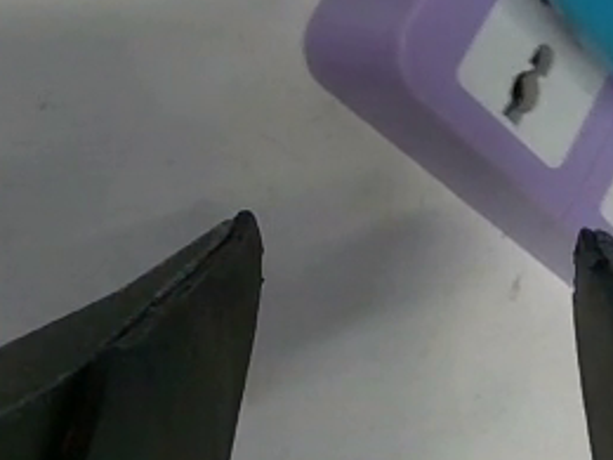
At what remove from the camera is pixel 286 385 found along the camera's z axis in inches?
7.62

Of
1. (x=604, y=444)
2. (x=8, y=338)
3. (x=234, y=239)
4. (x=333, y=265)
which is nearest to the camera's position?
(x=604, y=444)

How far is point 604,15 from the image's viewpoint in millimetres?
145

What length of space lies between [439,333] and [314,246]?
0.041 m

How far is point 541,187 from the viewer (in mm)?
169

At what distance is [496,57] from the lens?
0.519ft

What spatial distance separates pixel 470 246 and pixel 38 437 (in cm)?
14.5

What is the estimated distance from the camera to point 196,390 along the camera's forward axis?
0.122 meters

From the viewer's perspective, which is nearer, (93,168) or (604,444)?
(604,444)

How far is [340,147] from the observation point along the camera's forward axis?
0.188 m

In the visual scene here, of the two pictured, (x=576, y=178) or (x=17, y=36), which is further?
(x=576, y=178)

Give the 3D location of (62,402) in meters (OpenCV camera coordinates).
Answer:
(-0.020, 0.014, 0.084)

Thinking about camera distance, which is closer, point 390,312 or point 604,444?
point 604,444

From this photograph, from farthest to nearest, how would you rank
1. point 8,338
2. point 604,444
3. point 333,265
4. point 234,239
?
point 333,265 → point 8,338 → point 234,239 → point 604,444

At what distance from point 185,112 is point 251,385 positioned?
5.6 cm

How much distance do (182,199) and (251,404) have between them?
0.045 meters

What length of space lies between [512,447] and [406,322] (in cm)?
5.2

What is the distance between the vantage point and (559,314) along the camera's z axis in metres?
0.231

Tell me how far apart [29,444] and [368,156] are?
123 mm

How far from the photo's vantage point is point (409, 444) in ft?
0.702

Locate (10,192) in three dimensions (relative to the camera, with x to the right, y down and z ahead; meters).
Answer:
(-0.047, -0.007, 0.158)

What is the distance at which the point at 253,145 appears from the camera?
17.8cm

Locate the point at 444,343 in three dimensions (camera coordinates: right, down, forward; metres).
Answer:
(0.032, 0.026, 0.213)
